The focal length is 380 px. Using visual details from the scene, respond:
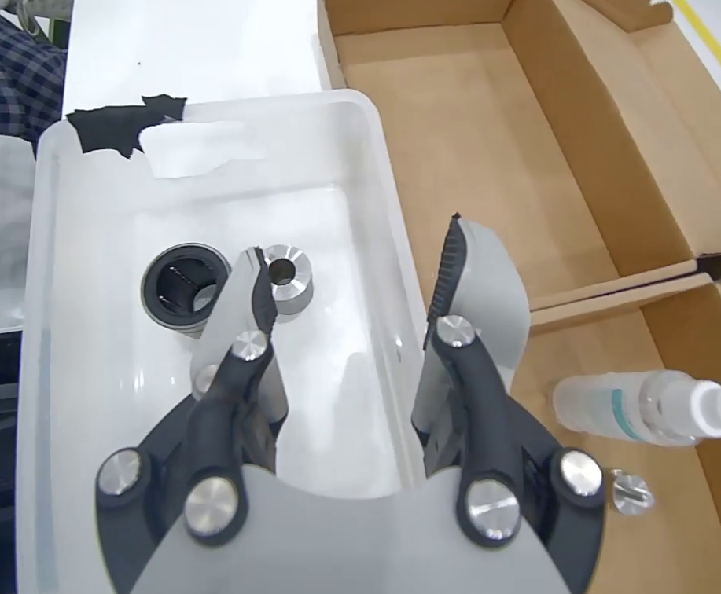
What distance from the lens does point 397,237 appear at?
0.20 meters

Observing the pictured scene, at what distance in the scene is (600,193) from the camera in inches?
12.17

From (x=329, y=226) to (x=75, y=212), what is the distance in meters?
0.17

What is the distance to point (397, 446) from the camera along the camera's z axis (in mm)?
273

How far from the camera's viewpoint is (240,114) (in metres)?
0.22

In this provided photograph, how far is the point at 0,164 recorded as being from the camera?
0.87 metres

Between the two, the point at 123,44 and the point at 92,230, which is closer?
the point at 92,230

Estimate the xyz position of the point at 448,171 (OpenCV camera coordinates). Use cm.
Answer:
(7.6, -11.2, 32.4)

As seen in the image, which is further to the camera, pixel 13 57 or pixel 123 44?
pixel 13 57

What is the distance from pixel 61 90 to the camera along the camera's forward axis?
449 millimetres

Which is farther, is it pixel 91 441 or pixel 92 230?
pixel 92 230

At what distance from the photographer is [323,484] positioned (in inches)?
10.48

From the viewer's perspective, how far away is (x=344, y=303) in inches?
11.58

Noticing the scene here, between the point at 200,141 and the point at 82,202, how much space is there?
0.303 ft

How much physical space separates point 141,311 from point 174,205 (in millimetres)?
87

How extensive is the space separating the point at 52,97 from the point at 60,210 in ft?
1.25

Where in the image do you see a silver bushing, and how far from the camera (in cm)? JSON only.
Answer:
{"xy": [289, 277], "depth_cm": 25.1}

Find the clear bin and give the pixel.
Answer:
(369, 113)

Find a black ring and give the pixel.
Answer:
(182, 284)

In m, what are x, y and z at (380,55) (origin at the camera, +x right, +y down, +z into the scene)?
(0.018, -0.243, 0.348)
